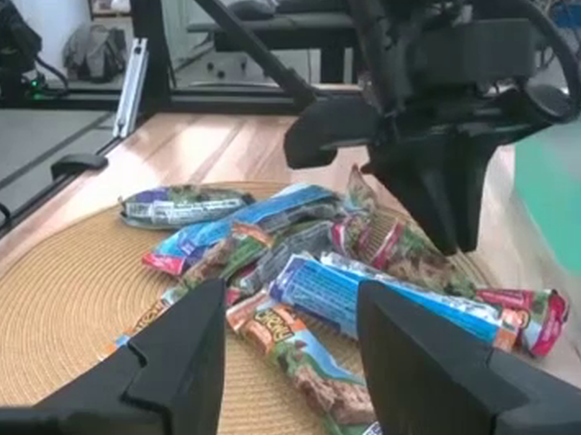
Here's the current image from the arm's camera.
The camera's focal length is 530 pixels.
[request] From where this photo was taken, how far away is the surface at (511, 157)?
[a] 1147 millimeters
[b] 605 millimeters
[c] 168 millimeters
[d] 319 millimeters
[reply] b
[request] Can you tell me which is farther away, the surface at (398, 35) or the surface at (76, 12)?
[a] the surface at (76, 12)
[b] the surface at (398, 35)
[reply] a
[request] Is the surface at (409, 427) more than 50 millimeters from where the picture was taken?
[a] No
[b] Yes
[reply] b
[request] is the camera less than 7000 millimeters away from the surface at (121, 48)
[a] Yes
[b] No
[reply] a
